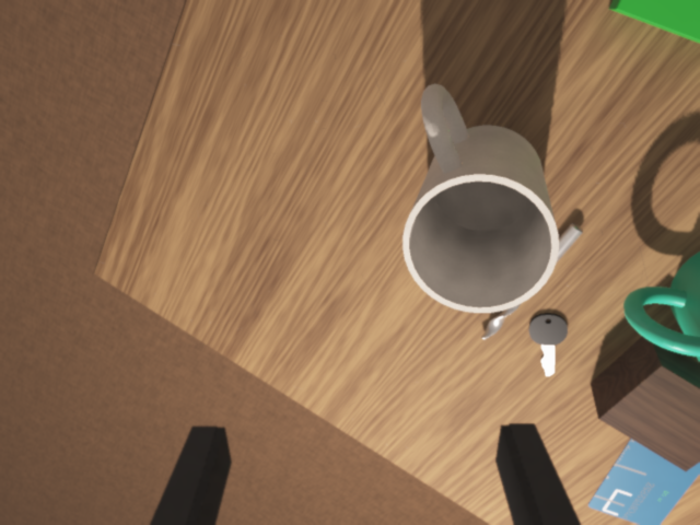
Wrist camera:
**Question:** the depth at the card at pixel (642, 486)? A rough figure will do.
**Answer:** Approximately 401mm.

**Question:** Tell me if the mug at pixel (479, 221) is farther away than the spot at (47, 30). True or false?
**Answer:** False.

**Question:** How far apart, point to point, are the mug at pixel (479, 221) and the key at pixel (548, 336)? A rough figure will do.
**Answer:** Roughly 97mm in a straight line.

